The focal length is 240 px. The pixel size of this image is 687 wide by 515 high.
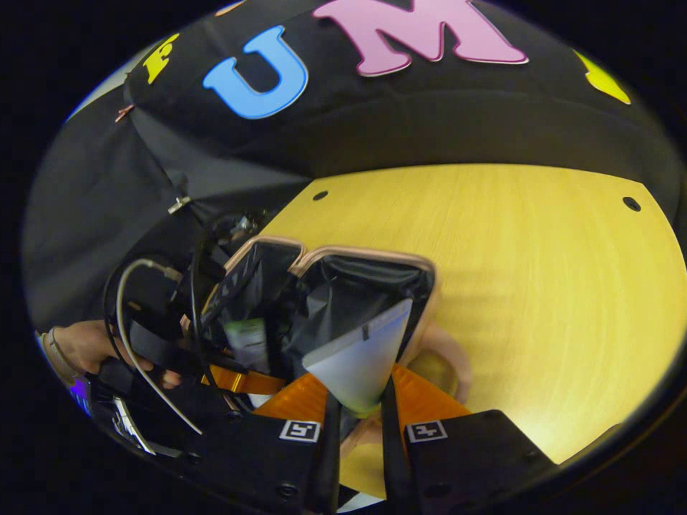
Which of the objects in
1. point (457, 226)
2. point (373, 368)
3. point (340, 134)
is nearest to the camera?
point (373, 368)

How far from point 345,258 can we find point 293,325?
13.7 cm

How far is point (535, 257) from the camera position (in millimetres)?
252

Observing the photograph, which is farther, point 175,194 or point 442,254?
point 175,194

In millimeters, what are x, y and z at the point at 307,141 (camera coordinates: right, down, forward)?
(-111, -389, 591)

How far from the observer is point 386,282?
0.277 m

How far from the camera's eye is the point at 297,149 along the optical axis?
2.082 feet

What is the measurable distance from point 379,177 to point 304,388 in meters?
0.633

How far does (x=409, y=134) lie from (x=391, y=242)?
320mm

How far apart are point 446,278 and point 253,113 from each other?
68.5cm

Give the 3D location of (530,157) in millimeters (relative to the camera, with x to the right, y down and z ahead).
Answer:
(437, -277, 356)

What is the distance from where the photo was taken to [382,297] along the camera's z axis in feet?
0.940

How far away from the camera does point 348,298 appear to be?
0.312m

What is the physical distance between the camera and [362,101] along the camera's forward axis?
414mm

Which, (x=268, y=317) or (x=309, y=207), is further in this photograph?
(x=309, y=207)

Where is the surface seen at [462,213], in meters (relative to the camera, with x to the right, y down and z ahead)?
(0.224, -0.096, 0.384)

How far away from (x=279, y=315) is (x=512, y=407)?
0.351 m

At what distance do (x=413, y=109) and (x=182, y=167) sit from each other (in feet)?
2.693

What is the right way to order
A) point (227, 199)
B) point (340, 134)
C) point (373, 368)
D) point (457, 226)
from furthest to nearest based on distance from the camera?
point (227, 199) → point (340, 134) → point (457, 226) → point (373, 368)

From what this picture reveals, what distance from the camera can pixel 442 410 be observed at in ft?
0.230

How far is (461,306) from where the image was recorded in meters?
0.270

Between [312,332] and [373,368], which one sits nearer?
[373,368]

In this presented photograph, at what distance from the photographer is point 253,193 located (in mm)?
811
